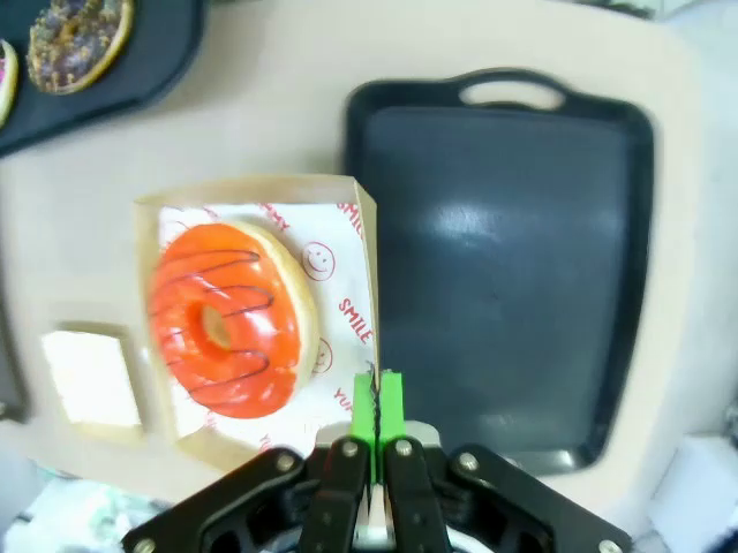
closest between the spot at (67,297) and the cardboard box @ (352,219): The cardboard box @ (352,219)
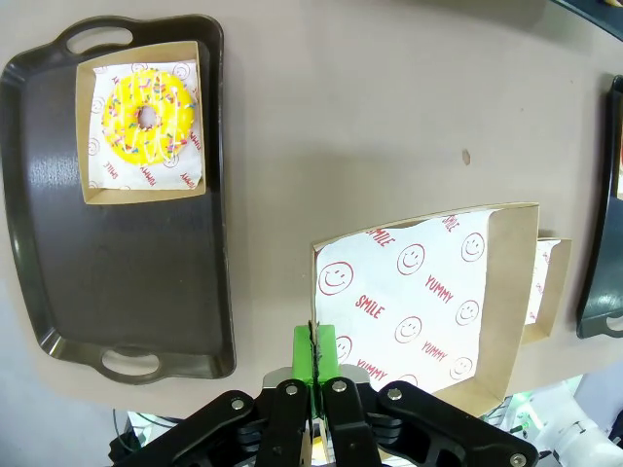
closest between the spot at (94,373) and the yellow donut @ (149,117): The yellow donut @ (149,117)
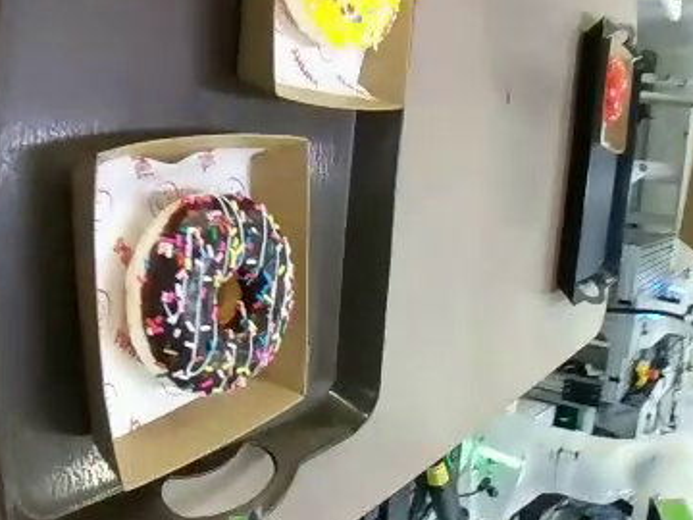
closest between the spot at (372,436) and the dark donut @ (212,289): The dark donut @ (212,289)
